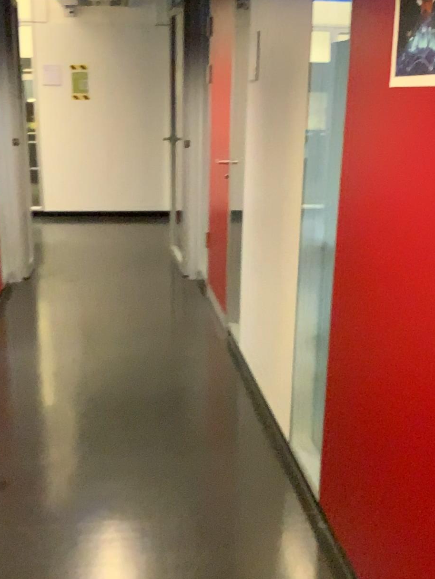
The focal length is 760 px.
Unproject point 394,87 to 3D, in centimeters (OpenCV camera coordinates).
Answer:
(44, -50, 194)

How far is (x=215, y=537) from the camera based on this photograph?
2.55 meters

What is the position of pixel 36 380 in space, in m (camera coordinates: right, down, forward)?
(-0.94, 0.47, 3.95)

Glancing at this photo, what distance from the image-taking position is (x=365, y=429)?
2.20 metres

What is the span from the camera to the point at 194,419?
3512 mm

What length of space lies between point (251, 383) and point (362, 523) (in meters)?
1.74

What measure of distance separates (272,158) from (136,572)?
2.05m

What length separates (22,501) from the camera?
2.75m

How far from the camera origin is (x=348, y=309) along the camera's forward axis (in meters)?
2.40

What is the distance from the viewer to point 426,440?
1754 mm

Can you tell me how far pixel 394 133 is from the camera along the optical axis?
195cm

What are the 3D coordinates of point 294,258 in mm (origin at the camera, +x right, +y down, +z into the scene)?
(325, -129, 3267)

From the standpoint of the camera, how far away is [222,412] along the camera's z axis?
11.7 ft

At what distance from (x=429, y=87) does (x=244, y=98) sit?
2.40m

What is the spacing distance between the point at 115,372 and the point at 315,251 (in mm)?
1606

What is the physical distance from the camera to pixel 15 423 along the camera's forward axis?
3.43 metres
